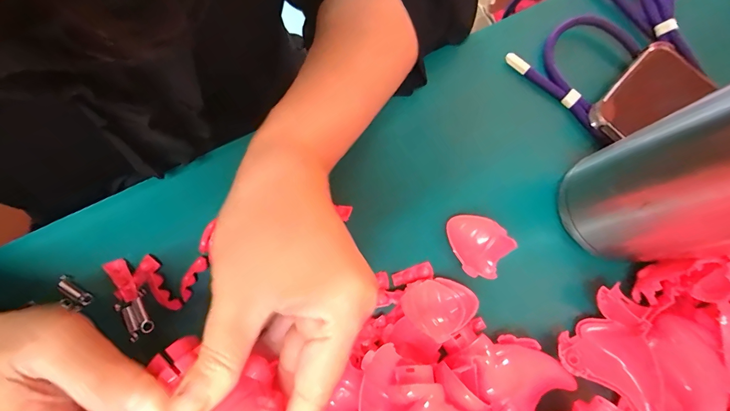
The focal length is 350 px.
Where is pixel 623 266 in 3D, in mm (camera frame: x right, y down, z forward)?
(181, 43, 248)

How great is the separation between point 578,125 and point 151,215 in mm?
327

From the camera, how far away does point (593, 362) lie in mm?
225

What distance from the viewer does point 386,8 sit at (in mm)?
226

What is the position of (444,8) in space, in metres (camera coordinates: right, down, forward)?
(0.054, -0.134, 0.240)

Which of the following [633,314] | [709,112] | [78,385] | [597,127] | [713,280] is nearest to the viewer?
[78,385]

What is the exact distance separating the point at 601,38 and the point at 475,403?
304 millimetres

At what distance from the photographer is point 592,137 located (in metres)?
0.276

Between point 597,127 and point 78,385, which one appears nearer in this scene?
point 78,385

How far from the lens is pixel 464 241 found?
246mm

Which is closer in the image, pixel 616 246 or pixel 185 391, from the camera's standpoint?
pixel 185 391

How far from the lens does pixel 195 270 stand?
0.770 ft

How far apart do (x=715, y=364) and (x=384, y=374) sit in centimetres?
19.4

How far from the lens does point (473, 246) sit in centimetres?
24.6

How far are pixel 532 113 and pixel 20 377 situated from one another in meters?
0.341

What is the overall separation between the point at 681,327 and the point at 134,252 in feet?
1.164

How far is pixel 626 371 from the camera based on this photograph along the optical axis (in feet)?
0.715

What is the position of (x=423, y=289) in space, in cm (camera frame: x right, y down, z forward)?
(3.9, 5.6, 23.9)

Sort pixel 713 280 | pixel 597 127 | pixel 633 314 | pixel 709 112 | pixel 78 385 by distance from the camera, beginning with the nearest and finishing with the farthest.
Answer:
pixel 78 385
pixel 709 112
pixel 713 280
pixel 633 314
pixel 597 127

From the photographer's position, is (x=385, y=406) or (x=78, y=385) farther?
(x=385, y=406)

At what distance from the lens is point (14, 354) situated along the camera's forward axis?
0.455ft

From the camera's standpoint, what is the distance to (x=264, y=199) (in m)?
0.154

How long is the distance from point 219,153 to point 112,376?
0.157 meters
